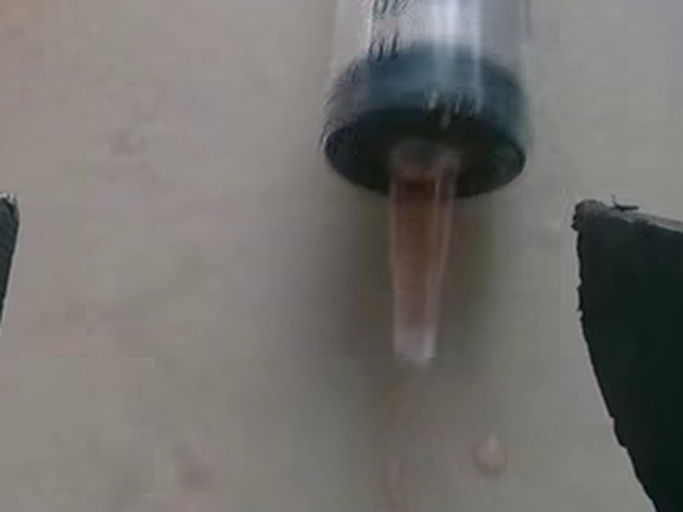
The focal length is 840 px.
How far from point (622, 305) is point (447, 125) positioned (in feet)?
0.17

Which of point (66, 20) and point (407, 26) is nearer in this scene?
point (407, 26)

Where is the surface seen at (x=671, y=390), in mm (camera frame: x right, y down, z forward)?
(31, 12, 86)

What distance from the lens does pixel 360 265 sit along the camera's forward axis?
6.32 inches

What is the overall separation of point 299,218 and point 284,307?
0.73 inches

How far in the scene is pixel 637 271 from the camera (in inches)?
3.65

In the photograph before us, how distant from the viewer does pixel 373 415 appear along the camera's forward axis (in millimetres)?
148

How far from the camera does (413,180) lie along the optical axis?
15.5cm

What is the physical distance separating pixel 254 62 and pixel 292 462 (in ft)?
0.28

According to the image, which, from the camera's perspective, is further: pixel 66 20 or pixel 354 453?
pixel 66 20

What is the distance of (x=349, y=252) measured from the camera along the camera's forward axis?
16.2 centimetres

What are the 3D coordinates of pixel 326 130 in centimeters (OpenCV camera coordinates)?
(-0.3, -2.2, 15.0)

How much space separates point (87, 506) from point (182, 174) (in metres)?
0.07

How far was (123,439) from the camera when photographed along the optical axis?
150mm

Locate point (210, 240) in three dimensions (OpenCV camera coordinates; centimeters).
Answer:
(-2.6, -0.3, 16.5)

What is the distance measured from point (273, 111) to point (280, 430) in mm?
67

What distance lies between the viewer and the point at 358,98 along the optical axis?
0.14 metres

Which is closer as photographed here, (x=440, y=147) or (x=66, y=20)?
(x=440, y=147)

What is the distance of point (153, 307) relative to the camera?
6.30 inches

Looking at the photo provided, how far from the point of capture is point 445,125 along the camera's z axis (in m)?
0.14
